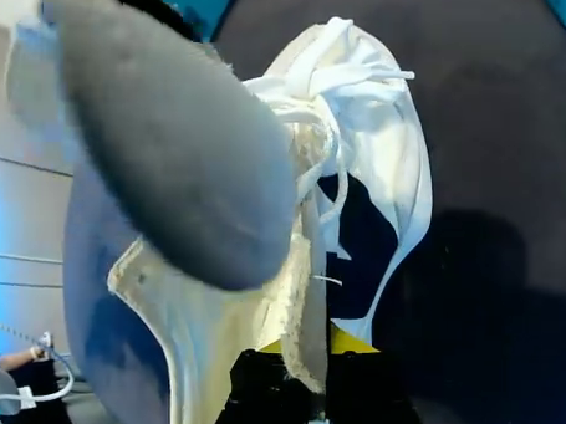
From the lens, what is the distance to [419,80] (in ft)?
0.492

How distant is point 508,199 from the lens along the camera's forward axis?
11.1 centimetres

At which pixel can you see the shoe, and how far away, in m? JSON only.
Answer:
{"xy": [385, 159], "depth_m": 0.115}

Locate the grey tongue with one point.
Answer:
(171, 159)

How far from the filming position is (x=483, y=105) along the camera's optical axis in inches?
4.90

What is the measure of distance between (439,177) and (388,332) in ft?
0.326

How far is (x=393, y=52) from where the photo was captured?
0.163 m

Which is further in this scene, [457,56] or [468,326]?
[457,56]

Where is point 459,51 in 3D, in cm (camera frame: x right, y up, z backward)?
(12.5, 12.5, -13.6)

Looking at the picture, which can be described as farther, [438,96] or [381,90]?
[438,96]

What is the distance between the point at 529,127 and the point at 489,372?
159 mm

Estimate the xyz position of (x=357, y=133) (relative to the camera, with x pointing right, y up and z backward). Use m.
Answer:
(0.033, 0.037, -0.113)

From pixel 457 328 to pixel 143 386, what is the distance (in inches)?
14.74

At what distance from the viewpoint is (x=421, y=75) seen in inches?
5.90

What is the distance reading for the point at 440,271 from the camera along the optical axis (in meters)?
0.127

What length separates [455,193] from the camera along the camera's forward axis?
129 millimetres

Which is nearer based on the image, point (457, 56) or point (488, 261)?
point (488, 261)

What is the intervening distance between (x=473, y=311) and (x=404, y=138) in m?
0.105

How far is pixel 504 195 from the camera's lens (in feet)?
0.369
